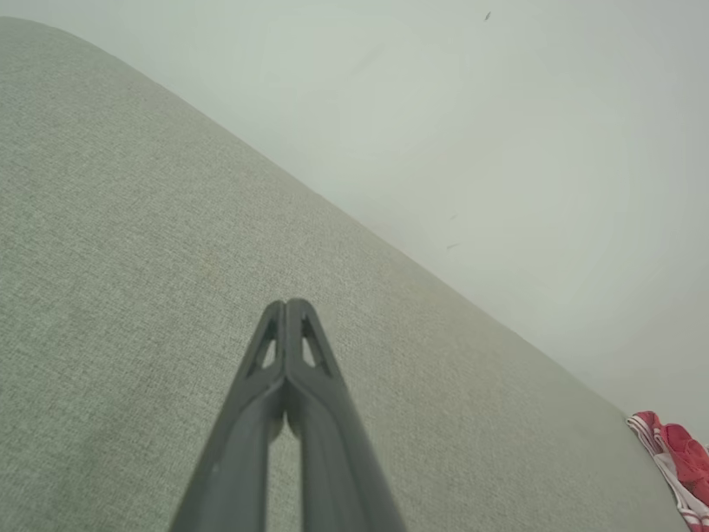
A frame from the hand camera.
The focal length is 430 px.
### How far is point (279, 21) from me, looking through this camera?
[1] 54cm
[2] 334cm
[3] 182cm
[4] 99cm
1

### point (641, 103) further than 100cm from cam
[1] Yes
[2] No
2

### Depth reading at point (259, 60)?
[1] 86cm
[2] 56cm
2

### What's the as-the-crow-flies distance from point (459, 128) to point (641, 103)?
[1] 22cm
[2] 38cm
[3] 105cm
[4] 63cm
1

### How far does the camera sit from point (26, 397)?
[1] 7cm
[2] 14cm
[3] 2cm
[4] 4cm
2

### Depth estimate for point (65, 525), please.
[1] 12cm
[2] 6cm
1

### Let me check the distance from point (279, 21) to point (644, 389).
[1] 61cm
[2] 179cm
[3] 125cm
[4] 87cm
4

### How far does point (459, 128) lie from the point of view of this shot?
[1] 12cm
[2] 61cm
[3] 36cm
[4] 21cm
2

